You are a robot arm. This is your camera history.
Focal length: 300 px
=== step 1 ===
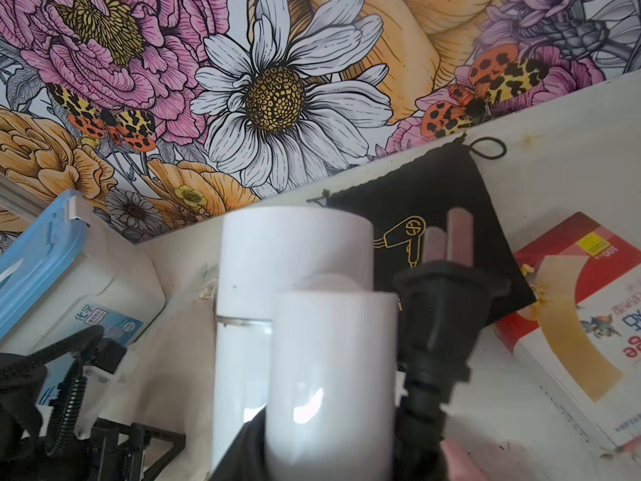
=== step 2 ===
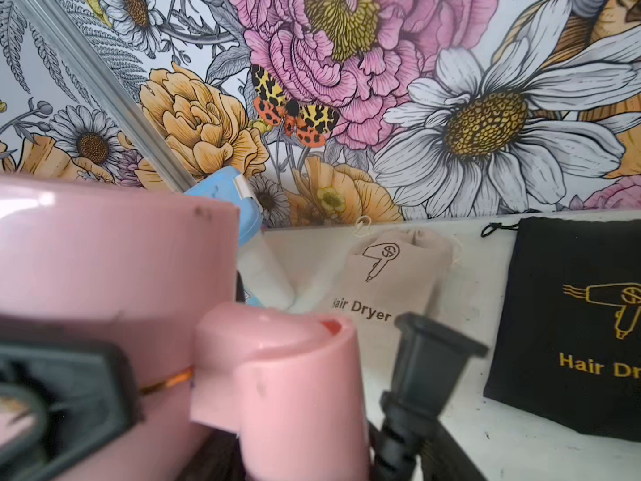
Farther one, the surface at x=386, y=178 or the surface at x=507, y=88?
surface at x=386, y=178
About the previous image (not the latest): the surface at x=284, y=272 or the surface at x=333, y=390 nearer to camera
surface at x=333, y=390
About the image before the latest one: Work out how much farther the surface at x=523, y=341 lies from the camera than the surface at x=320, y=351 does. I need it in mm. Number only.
150
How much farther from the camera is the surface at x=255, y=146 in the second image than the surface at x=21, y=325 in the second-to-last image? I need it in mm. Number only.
187
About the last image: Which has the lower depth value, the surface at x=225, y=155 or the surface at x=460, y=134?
surface at x=460, y=134
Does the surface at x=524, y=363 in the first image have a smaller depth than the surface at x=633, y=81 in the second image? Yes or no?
yes
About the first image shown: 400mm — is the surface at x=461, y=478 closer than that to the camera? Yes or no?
yes
